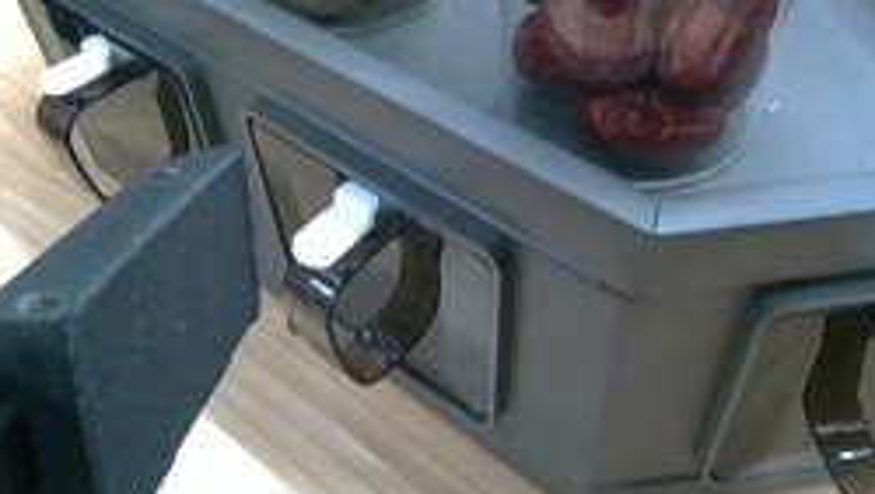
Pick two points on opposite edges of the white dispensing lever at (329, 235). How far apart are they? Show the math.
Physical size ≈ 2.1 cm
Endpoints: (304, 264), (372, 189)
Size in the image = √((372 - 304)² + (264 - 189)²) = 101 px
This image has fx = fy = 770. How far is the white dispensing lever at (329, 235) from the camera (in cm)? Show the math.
Depth = focal length · physical size / size in the image = 770 · 2.1 / 101 = 16.0 cm
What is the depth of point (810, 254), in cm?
13.1
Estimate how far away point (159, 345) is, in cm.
7.4
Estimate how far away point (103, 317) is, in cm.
6.4
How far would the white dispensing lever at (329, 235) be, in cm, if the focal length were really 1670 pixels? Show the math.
Depth = focal length · physical size / size in the image = 1670 · 2.1 / 101 = 34.7 cm
